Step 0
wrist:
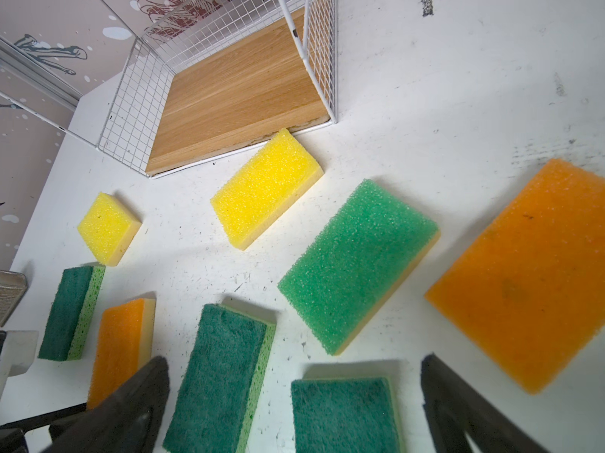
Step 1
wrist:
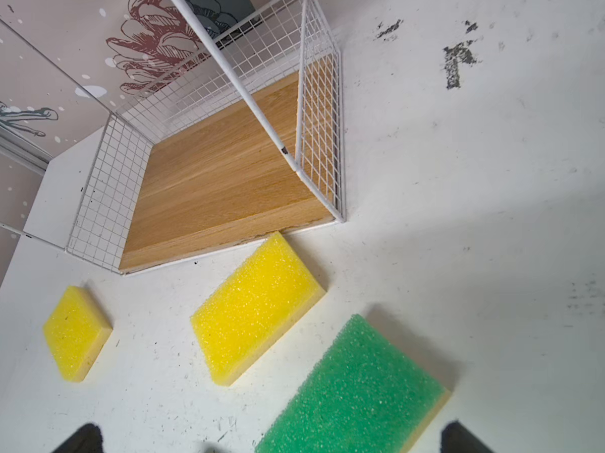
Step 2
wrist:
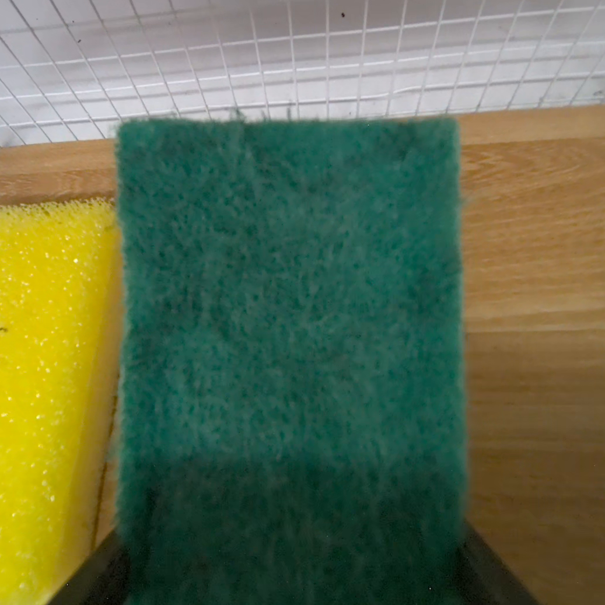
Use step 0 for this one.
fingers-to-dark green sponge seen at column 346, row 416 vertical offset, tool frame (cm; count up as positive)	-9.1
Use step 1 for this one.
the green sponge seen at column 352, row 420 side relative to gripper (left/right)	right
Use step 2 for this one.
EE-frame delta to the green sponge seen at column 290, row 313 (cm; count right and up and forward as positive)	(+0.0, +5.1, +0.3)
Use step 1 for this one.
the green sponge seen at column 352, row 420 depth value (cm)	20.9
